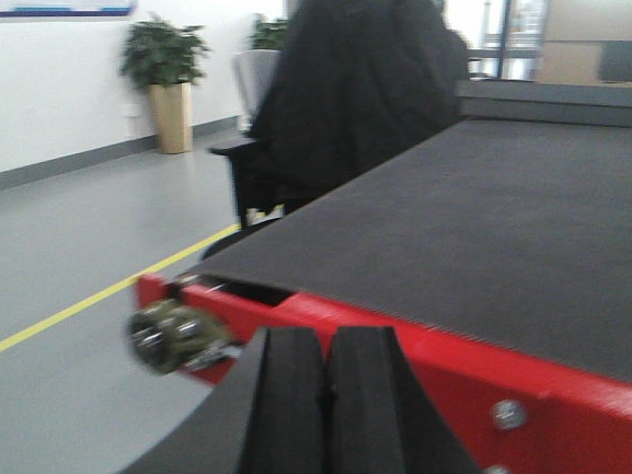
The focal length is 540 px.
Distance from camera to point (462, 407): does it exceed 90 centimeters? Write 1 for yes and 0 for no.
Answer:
0
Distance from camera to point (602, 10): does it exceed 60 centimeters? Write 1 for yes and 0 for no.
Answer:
1
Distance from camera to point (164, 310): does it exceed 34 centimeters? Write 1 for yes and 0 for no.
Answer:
1
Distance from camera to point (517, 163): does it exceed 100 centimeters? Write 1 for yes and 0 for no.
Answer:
0
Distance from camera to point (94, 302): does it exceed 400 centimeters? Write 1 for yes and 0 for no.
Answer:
0
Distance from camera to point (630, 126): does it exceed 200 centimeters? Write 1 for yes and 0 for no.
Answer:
0
